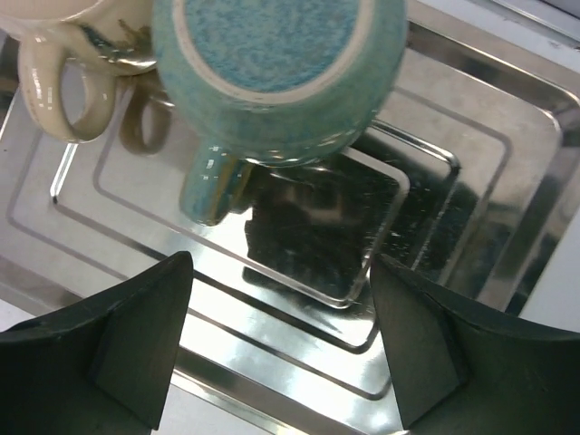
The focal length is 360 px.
Q: Suppose the cream mug at <101, 33> is dragged straight away from the teal speckled mug at <278, 82>. Which way does it move in the camera's view, right or left?
A: left
Q: If you swept your gaze across the photo from one side edge to the other, which edge, right or left, should you start from to reach the cream mug at <101, 33> as late as possible?
A: right
